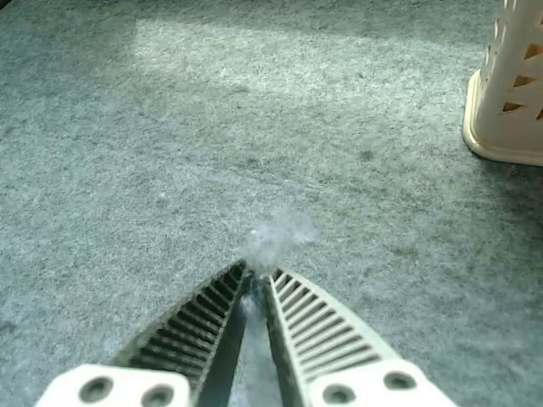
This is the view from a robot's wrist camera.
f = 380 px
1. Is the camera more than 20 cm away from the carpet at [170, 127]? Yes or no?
yes
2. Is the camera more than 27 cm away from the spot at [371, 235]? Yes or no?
no
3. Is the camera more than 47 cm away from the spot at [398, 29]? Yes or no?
no
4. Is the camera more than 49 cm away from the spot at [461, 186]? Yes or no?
no
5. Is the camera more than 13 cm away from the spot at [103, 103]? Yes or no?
yes
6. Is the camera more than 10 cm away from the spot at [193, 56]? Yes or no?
yes
